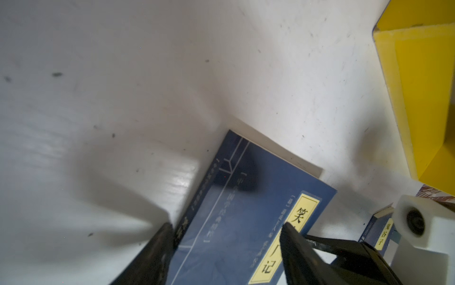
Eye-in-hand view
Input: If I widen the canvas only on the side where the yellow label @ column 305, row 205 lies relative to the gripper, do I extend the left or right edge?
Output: right
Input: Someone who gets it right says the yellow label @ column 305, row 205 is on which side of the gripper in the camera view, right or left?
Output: right
